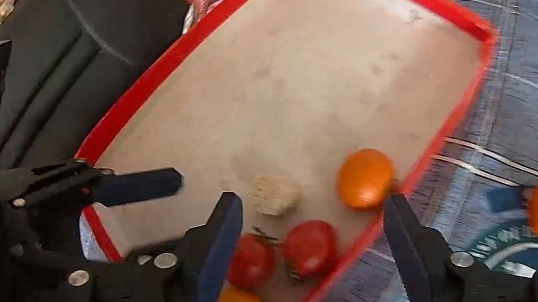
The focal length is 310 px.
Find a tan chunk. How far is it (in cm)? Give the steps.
Location: (275, 194)
Opposite edges: (252, 195), (301, 195)
Apparent size = 301 - 252 = 49 px
Actual size ≈ 2.9 cm
Depth = focal length · actual size / apparent size = 310 · 2.9 / 49 = 18.3 cm
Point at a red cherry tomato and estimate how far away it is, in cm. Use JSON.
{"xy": [250, 267], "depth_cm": 15.1}
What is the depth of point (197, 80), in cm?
24.5
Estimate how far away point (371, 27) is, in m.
0.241
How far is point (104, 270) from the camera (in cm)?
6.6
